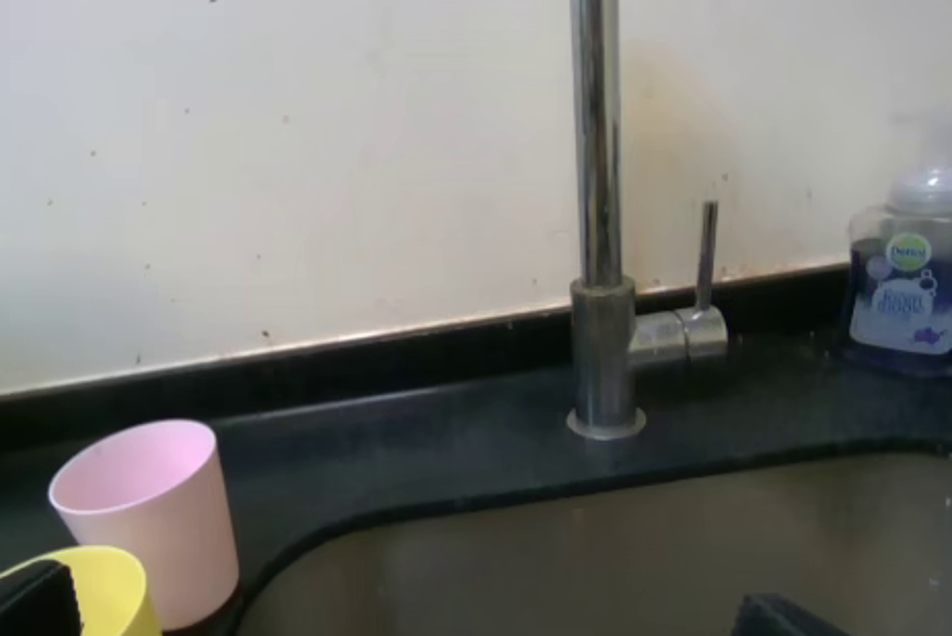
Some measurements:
Left or right: in which direction does the chrome tap need to move to be horizontally centred, with the camera kept still? Answer in JSON. -> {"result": "left"}
Tell me the name of whichever is closer to the gripper's fingertips, the soap bottle or the pink cup. Answer in JSON. -> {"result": "pink cup"}
Answer up or down. In the frame, which way is the soap bottle from the chrome tap? Answer in JSON. -> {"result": "up"}
